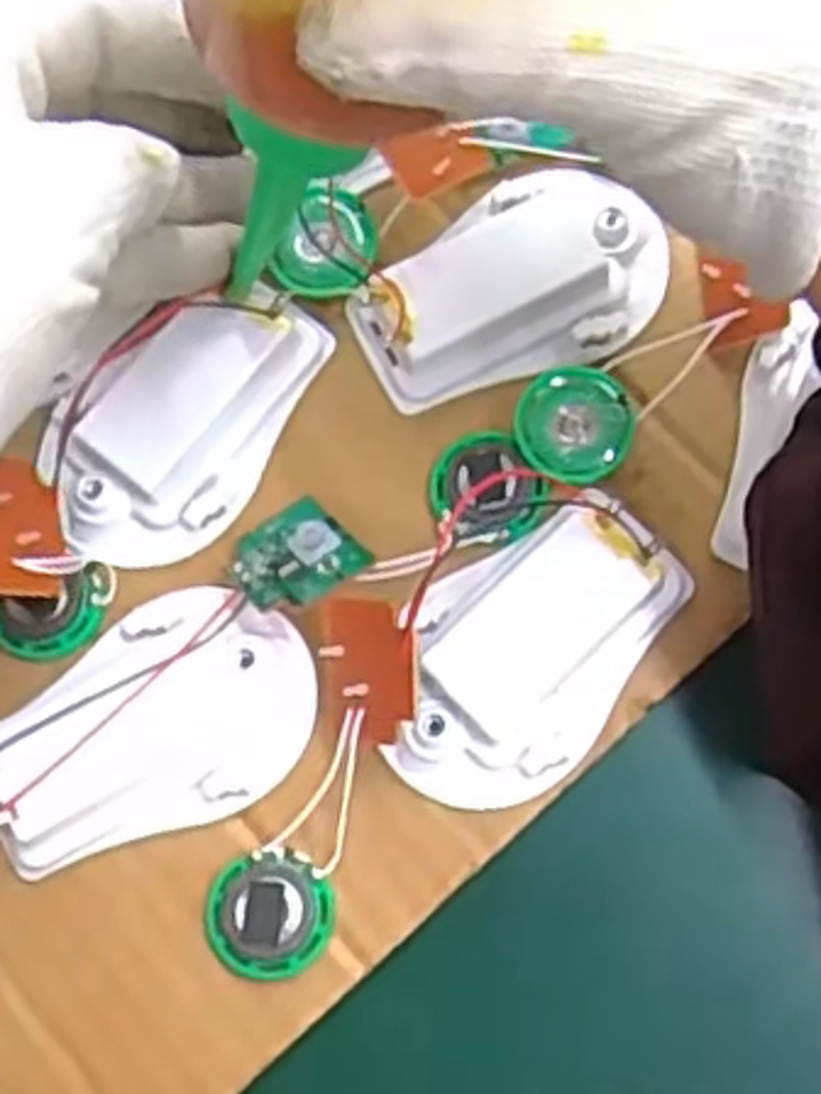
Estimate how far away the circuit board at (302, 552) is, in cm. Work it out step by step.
Endpoints: (242, 593), (344, 527)
Actual span ≈ 2.8 cm
Span in pixels = √((344 − 242)² + (593 − 527)²) = 121 px
Focal length ≈ 1360 px
Distance = focal length × actual span ÷ span in pixels = 1360 × 2.8 ÷ 121 = 31.5 cm
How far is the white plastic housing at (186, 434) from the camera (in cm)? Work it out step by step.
Endpoints: (63, 535), (329, 329)
Actual span ≈ 8.2 cm
Span in pixels = √((329 − 63)² + (535 − 329)²) = 336 px
Distance = focal length × actual span ÷ span in pixels = 1360 × 8.2 ÷ 336 = 33.2 cm
